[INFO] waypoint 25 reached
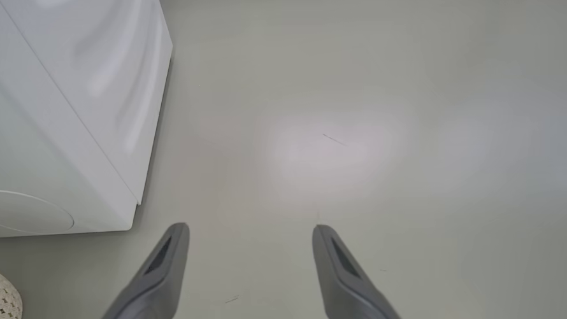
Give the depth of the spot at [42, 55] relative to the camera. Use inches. 9.2 inches
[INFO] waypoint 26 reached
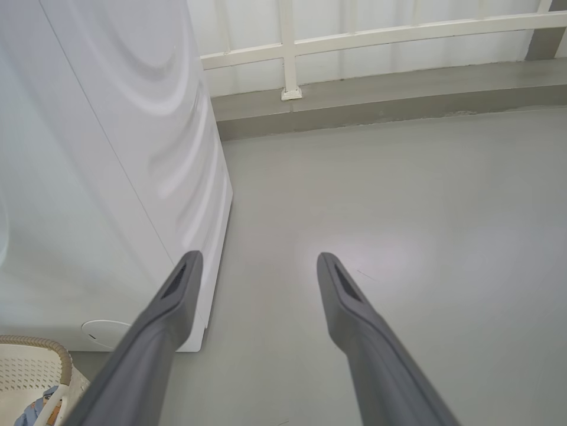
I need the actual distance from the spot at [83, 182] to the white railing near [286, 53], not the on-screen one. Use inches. 31.3 inches
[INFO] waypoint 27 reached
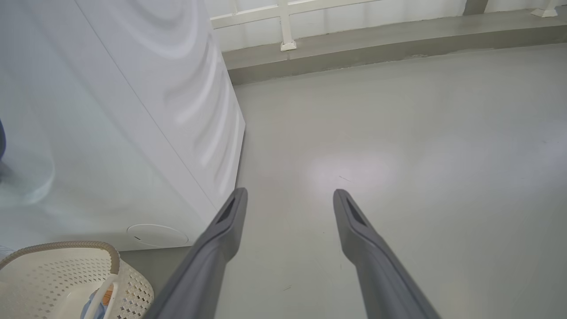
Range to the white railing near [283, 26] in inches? 32.9 inches
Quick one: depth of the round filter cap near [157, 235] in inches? 15.8 inches
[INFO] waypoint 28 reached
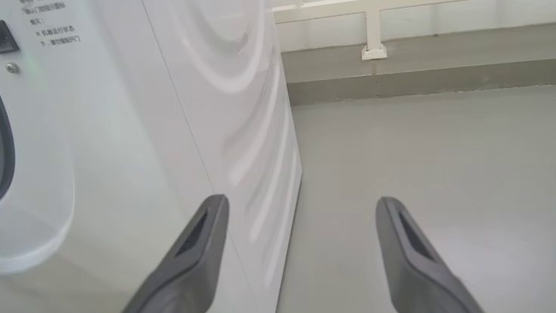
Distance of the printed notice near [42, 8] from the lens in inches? 8.4 inches
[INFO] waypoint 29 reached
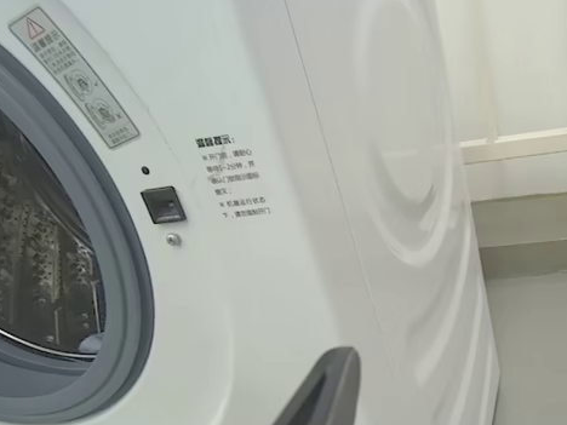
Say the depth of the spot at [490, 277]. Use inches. 40.5 inches
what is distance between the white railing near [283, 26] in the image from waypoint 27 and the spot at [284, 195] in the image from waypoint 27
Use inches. 27.1 inches
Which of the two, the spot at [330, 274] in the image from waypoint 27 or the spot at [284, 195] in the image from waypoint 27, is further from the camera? the spot at [284, 195] in the image from waypoint 27
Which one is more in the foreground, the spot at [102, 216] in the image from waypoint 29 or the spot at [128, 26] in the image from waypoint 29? the spot at [128, 26] in the image from waypoint 29
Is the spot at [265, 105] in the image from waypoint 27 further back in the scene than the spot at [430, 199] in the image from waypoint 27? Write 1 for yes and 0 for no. 1
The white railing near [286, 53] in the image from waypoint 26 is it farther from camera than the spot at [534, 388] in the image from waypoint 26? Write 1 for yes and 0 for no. 1
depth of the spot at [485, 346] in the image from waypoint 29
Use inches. 26.9 inches
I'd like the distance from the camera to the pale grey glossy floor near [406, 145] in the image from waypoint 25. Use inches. 17.1 inches
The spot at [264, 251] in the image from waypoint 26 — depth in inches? 22.6 inches
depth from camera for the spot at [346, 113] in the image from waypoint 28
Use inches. 36.4 inches
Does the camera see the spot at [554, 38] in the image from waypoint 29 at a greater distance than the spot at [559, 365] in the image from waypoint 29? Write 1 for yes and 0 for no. 1
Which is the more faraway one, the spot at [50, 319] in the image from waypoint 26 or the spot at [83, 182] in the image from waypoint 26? the spot at [50, 319] in the image from waypoint 26
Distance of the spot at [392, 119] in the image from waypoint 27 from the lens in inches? 23.9 inches
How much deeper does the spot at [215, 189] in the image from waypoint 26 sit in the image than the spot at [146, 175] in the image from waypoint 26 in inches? 9.7 inches
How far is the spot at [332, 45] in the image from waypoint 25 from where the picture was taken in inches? 23.1 inches
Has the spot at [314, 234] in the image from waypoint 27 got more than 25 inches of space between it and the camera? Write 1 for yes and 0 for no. 0
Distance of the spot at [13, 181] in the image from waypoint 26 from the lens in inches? 7.9 inches
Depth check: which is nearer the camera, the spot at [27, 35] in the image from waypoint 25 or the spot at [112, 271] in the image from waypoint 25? the spot at [27, 35] in the image from waypoint 25
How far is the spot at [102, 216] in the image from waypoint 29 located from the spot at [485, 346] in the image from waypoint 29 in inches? 18.6 inches
